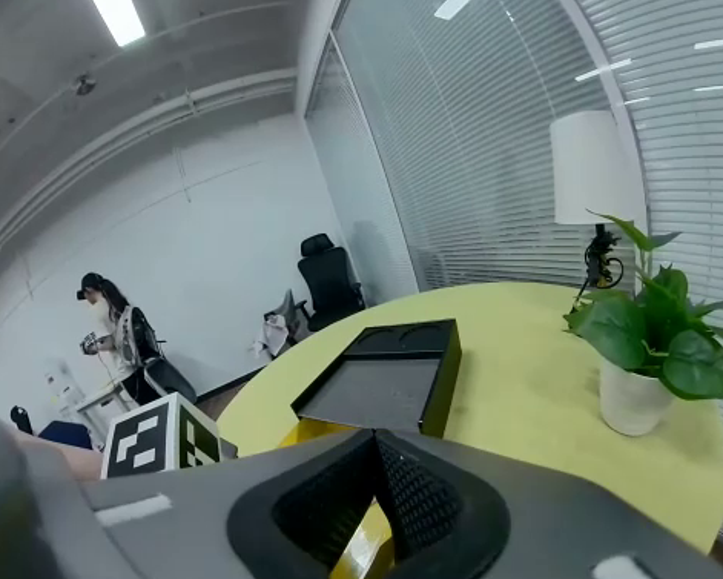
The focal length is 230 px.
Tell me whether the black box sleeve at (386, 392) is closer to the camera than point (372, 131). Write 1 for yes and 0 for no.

1

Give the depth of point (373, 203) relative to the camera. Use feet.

Roughly 5.0 ft.

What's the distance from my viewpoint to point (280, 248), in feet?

Its depth is about 7.8 ft.

